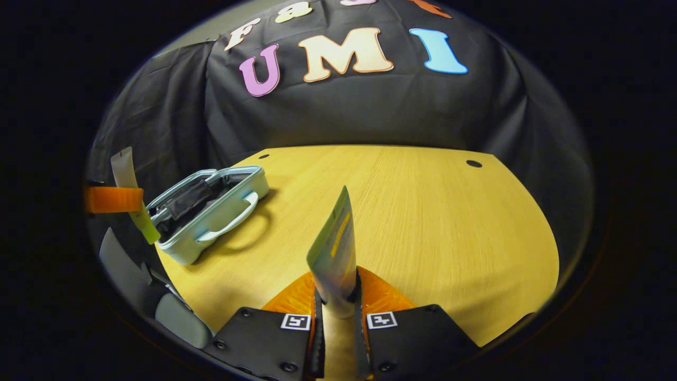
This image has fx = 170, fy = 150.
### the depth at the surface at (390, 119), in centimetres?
Roughly 56.2 centimetres.

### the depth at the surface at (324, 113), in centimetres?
Roughly 62.1 centimetres.

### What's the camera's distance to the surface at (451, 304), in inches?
Roughly 5.2 inches.

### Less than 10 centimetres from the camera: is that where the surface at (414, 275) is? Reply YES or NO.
NO.

